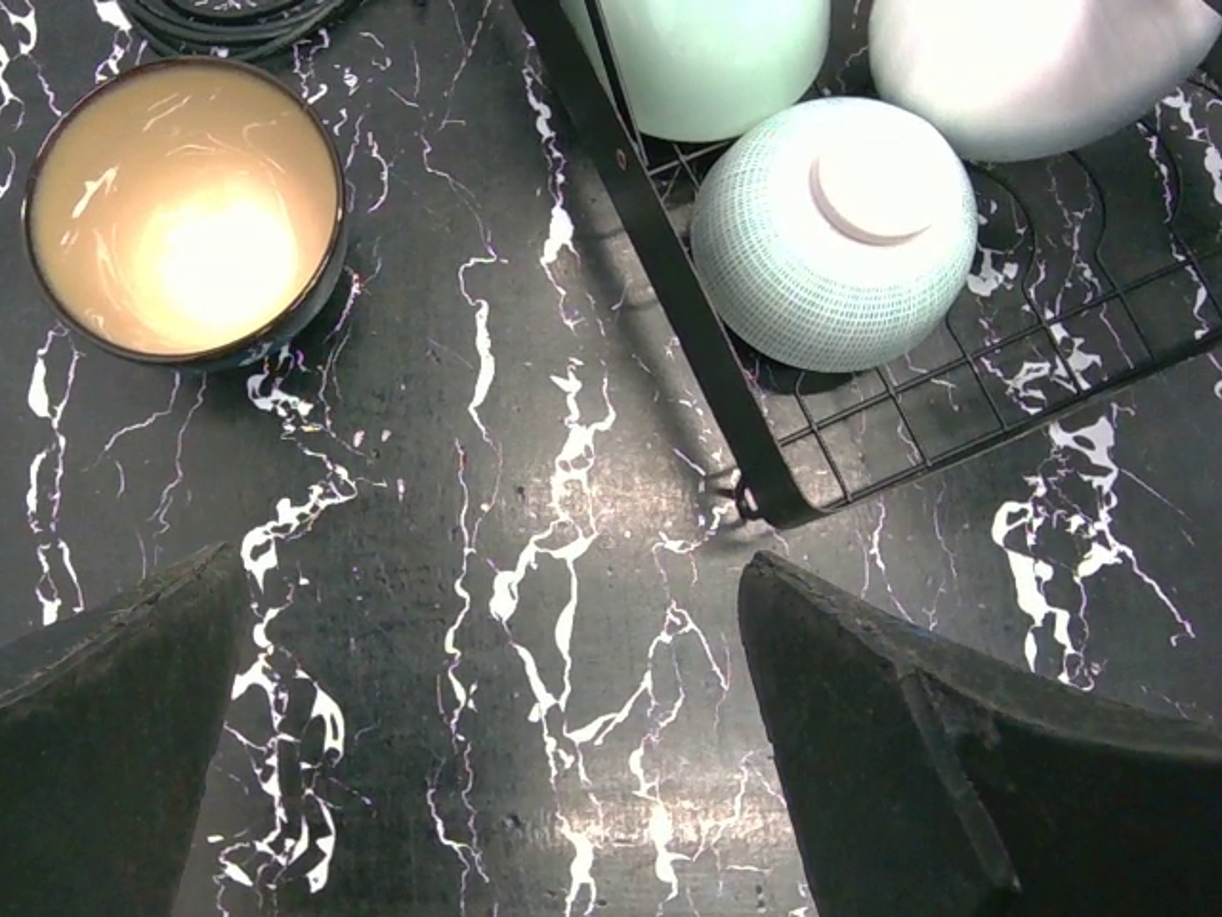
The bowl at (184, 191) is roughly 12.3 cm across.
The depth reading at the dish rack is 36.1 cm.
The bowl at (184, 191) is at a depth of 31.0 cm.
